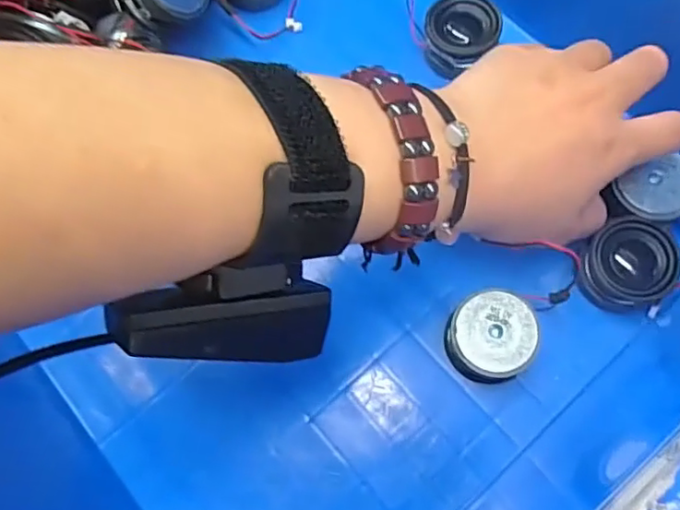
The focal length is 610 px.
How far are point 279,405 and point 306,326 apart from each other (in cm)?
9.3

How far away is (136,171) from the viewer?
0.144 m

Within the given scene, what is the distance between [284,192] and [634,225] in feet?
0.607

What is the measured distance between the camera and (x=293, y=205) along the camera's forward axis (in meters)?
0.166

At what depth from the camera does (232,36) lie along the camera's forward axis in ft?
1.168

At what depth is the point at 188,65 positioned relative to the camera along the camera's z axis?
0.163 m

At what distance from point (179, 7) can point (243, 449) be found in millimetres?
222

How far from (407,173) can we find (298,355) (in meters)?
0.076

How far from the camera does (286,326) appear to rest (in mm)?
209

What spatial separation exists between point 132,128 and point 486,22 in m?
0.236

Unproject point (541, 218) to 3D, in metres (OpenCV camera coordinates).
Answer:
(0.079, -0.015, 0.234)

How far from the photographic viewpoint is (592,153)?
23.4 cm

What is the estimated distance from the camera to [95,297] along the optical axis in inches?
5.95

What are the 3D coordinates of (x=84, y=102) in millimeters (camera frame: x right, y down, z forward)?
(-58, -35, 140)

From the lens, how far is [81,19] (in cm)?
30.8

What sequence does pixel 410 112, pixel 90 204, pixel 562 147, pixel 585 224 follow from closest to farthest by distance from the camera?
pixel 90 204 < pixel 410 112 < pixel 562 147 < pixel 585 224

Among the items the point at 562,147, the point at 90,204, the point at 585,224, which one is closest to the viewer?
the point at 90,204

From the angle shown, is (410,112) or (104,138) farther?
(410,112)

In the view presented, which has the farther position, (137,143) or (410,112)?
(410,112)

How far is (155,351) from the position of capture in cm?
18.6

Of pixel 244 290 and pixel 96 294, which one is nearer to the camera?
pixel 96 294

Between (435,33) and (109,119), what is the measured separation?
0.230 m

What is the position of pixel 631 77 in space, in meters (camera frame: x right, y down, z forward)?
(0.122, -0.074, 0.249)
